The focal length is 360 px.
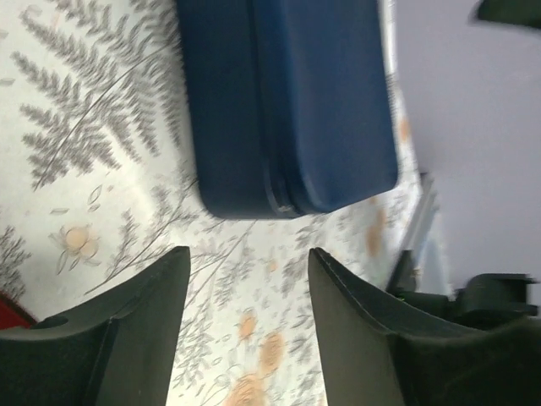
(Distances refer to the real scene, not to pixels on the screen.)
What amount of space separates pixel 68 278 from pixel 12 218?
0.034 metres

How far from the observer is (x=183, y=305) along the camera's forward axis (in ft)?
0.447

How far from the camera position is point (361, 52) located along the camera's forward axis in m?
0.271

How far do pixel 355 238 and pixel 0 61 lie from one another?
34.3 cm

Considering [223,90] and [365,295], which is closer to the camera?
[365,295]

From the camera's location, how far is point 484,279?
41.5 centimetres

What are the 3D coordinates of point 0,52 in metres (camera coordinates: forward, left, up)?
(0.137, 0.106, 0.059)

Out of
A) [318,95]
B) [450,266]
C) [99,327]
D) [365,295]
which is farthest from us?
[450,266]

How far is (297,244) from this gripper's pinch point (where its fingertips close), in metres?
0.161

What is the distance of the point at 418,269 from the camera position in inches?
22.32

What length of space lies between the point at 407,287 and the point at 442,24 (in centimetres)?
38.8

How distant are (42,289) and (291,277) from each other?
0.189m

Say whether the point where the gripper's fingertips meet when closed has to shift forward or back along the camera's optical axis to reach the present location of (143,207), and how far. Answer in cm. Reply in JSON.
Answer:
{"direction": "forward", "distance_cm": 3.7}

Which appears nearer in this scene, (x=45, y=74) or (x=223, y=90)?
(x=45, y=74)

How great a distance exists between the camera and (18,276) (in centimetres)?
13.8

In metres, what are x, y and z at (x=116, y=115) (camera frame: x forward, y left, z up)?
(0.176, 0.076, 0.043)

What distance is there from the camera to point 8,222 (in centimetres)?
13.6

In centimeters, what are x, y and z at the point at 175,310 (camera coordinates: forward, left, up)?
(12.2, 3.2, -3.7)

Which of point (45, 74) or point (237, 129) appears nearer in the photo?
point (45, 74)

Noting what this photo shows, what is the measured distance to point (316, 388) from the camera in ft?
1.043

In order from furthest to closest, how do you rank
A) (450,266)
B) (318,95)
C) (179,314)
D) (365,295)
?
(450,266) > (318,95) > (179,314) > (365,295)

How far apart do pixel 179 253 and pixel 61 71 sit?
0.099 m

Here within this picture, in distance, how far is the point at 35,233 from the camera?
14.3 cm

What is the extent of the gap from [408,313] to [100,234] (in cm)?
13.9

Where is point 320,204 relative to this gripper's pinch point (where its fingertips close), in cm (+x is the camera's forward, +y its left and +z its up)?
(4.5, -3.5, 2.0)

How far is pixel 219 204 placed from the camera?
212mm

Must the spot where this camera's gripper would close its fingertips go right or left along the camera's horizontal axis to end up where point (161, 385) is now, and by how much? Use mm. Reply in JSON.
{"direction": "left", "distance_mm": 23}
